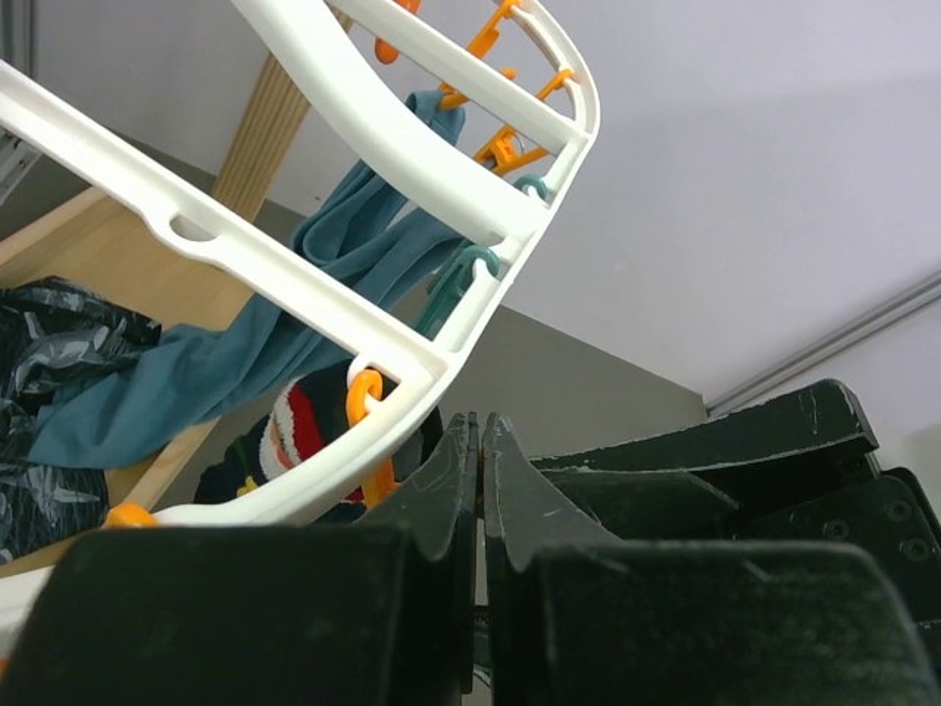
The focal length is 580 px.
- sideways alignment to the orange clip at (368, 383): Left by 1 inch.
